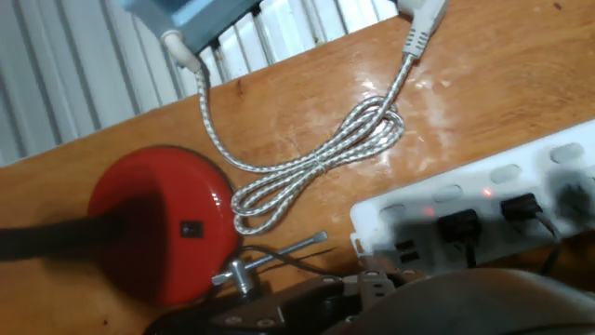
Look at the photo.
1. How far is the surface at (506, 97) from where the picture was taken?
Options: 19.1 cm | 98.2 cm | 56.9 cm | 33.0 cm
33.0 cm
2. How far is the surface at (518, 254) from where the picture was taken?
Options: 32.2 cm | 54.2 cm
32.2 cm
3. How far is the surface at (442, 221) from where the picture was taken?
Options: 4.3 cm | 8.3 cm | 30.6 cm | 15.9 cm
30.6 cm
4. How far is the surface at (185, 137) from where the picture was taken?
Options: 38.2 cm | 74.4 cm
38.2 cm
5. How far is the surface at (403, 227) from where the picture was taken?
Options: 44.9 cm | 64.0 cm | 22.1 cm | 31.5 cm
31.5 cm
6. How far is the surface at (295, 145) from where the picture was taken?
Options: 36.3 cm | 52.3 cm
36.3 cm
